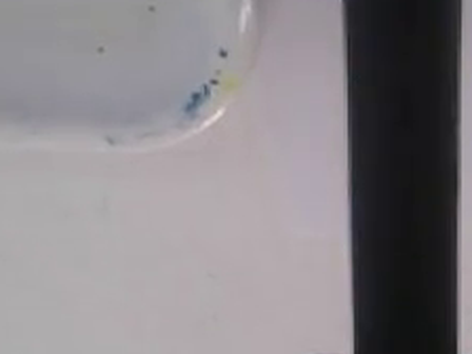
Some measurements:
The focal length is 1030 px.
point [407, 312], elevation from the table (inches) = 2.8
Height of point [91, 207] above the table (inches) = 0.0
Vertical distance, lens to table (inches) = 5.6
